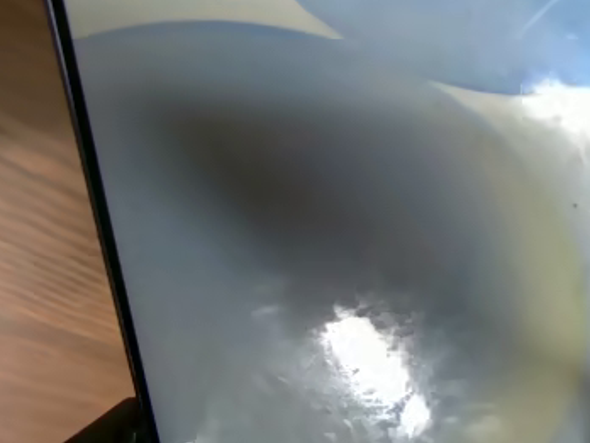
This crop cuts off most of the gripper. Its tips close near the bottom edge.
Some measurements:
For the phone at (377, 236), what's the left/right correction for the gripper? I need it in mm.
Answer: Relative to the jaws, the side-to-side position of the phone at (377, 236) is 3 millimeters to the right.
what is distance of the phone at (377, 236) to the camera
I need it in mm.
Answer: The phone at (377, 236) appears at a camera distance of 71 millimeters.
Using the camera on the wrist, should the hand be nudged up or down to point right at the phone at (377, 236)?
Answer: In my own camera frame, to point at the phone at (377, 236) I have to go up.
